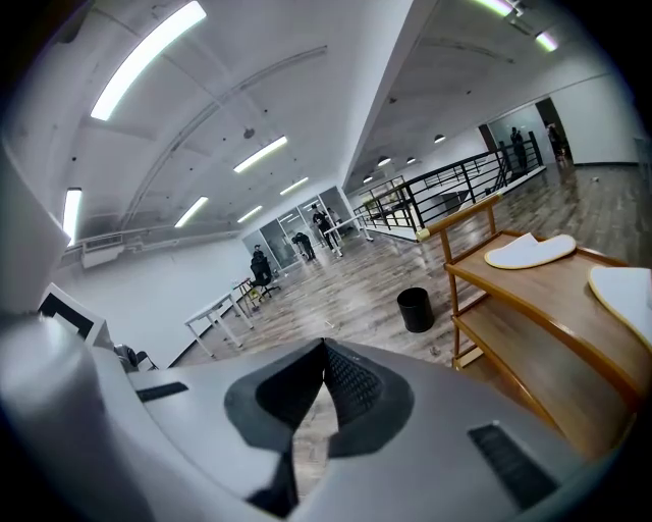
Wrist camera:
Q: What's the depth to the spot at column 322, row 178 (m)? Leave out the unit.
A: 5.448
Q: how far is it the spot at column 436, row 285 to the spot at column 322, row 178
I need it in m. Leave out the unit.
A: 5.574
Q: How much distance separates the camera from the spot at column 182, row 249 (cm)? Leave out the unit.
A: 392.8
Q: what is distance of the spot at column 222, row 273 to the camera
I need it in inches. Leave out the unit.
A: 202.4
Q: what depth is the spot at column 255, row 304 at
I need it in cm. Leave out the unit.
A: 391.2
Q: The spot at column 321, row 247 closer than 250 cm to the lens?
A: No
